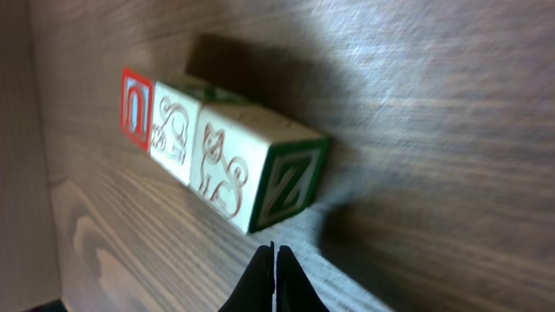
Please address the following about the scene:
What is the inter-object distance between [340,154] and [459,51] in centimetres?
4.1

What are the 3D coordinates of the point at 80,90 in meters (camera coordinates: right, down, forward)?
(-0.182, -0.061, 0.261)

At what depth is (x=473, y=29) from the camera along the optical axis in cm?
6.4

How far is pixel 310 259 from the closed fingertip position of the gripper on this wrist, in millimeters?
17

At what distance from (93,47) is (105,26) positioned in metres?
0.032

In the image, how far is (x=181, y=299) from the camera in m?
0.176

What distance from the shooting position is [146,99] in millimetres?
110

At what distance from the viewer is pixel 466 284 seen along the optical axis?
7.1cm

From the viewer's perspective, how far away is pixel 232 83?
0.119 m

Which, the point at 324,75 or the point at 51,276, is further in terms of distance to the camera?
the point at 51,276

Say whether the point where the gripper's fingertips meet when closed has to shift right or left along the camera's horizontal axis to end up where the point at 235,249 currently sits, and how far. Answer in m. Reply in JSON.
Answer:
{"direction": "left", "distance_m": 0.018}

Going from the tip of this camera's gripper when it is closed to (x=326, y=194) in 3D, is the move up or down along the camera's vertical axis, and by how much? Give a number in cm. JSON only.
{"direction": "up", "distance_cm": 2.1}

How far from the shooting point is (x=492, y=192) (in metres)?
0.065

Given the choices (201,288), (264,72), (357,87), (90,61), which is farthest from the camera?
(90,61)

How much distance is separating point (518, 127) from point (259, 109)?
0.073 metres

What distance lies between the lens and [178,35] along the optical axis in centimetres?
14.2

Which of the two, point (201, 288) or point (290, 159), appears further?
point (201, 288)

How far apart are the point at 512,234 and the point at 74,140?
0.355 meters

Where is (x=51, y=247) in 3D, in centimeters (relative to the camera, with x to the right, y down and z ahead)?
(-34.2, 14.2, 42.7)

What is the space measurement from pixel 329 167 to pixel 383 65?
0.035m

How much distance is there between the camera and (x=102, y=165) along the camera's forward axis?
0.244 m

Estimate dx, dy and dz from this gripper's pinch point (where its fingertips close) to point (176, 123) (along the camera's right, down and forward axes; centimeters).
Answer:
(-3.4, -4.6, 0.2)

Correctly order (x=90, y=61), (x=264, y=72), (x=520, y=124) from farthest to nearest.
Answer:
(x=90, y=61)
(x=264, y=72)
(x=520, y=124)

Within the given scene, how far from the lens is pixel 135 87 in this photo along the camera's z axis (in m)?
0.115

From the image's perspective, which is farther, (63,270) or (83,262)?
(63,270)

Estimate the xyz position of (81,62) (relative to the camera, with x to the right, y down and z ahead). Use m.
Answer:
(-0.171, -0.082, 0.248)

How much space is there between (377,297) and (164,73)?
14.7cm
